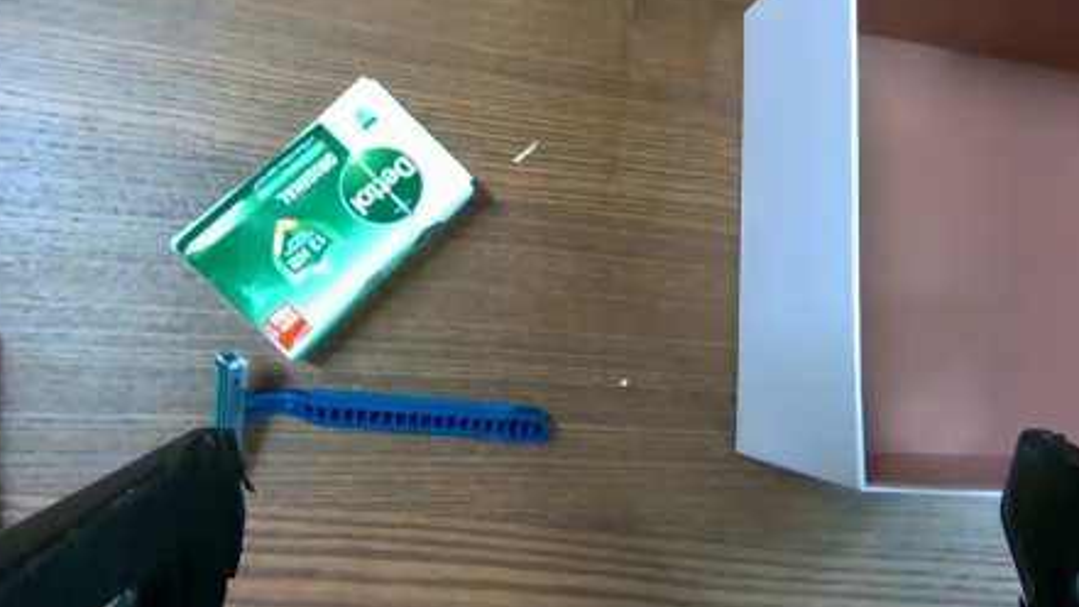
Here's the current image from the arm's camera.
Would nudging the camera rightward bring the green soap packet at <297, 245> closer to the middle of the view?
No.

To hold on to the container at <1026, 243> for as long as possible while panning, which way should the camera go, right or left?
Right.

